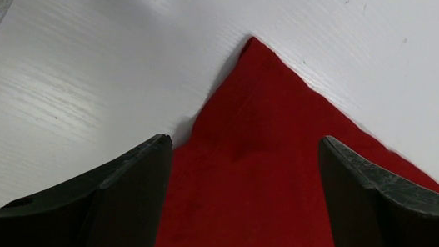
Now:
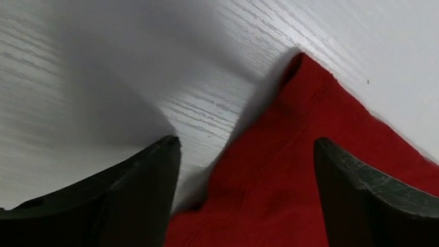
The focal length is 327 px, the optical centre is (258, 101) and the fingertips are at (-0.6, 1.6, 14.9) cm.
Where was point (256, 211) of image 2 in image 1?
[228, 156]
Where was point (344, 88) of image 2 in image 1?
[286, 64]
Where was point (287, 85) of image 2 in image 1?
[243, 57]
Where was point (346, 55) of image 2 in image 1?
[284, 41]
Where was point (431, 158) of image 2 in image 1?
[367, 131]
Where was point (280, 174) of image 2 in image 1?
[244, 126]
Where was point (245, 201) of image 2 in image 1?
[219, 147]
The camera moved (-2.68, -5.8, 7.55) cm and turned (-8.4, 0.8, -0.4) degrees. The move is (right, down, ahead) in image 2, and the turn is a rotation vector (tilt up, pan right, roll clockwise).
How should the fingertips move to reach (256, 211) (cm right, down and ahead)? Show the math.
Match in image 1: (228, 156)
Lens distortion: small
With the camera's turn undone = (228, 156) rotated by (8.4, -0.8, 0.4) degrees = (224, 107)
Shift in y = 107 - 211 = -104 px
Pixels from centre = 107 - 101 = 6 px
Depth = (focal length * move down - pixels from centre * move ahead) / shift = (327 * (-5.8) - 6 * 7.55) / (-104) = (-1896.6 - 45.3) / (-104) = -1941.9 / (-104) = 18.7 cm
Right of the camera = (x - centre x) * depth / focal length = (256 - 258) * 18.7 / 327 = -0.1 cm
Down from the camera = (y - centre y) * depth / focal length = (211 - 101) * 18.7 / 327 = 6.3 cm
From the fingertips = (right, down, depth) - fingertips = (-0.1, 6.3, 18.7) - (-0.6, 1.6, 14.9) = (0.5, 4.7, 3.8) cm
Between the fingers? no
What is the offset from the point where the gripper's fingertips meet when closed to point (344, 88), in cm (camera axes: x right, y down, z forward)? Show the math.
Match in image 1: (286, 64)
Lens distortion: small
With the camera's turn undone = (286, 64) rotated by (8.4, -0.8, 0.4) degrees = (283, 15)
Shift in y = 15 - 88 = -73 px
Pixels from centre = 15 - 101 = -86 px
Depth = (focal length * move down - pixels from centre * move ahead) / shift = (327 * (-5.8) - (-86) * 7.55) / (-73) = (-1896.6 - (-649.3)) / (-73) = -1247.3 / (-73) = 17.1 cm
Right of the camera = (x - centre x) * depth / focal length = (344 - 258) * 17.1 / 327 = 4.5 cm
Down from the camera = (y - centre y) * depth / focal length = (88 - 101) * 17.1 / 327 = -0.7 cm
From the fingertips = (right, down, depth) - fingertips = (4.5, -0.7, 17.1) - (-0.6, 1.6, 14.9) = (5.1, -2.3, 2.2) cm
Between the fingers? no
